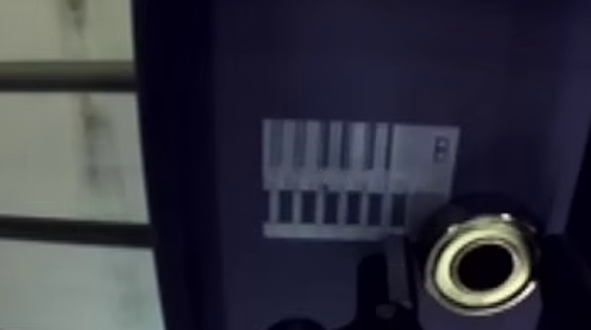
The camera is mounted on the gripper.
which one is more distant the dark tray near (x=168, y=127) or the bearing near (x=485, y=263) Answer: bearing
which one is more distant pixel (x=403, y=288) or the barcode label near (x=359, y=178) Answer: barcode label near (x=359, y=178)
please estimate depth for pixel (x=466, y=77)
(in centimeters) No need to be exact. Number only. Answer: 16
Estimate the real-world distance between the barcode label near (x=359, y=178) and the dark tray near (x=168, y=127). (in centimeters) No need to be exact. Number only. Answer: 5
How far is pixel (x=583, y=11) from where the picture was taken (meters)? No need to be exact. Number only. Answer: 0.15
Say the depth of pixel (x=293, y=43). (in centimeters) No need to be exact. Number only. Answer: 15
